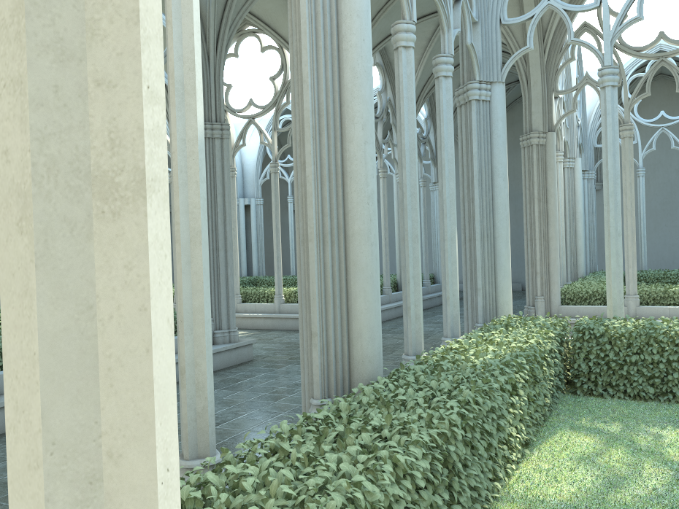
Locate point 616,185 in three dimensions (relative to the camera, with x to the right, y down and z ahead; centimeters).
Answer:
(352, -88, 823)

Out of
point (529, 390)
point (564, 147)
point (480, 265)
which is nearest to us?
point (529, 390)

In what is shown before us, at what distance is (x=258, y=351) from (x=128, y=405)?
11700mm

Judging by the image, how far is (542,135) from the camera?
42.2ft

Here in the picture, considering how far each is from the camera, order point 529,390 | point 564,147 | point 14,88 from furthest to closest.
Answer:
point 564,147 → point 529,390 → point 14,88

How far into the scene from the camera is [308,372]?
485cm

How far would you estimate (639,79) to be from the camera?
2235 cm

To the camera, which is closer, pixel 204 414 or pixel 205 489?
pixel 205 489

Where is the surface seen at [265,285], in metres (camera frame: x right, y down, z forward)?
(-2.85, 1.19, 24.84)

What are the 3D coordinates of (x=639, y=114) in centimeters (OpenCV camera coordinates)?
(1097, -513, 2369)

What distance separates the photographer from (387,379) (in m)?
4.64

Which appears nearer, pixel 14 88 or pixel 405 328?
pixel 14 88

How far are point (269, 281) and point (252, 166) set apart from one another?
494 cm

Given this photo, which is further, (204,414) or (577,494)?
(577,494)

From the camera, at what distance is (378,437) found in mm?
3601

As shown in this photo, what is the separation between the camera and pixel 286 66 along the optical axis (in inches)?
619

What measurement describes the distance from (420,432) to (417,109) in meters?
16.6

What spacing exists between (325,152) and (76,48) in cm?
401

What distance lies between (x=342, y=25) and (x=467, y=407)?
2796 millimetres

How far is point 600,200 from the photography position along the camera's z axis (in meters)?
24.4

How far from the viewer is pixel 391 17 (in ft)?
49.6

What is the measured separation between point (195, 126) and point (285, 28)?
12.1 meters

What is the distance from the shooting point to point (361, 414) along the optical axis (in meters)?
3.93
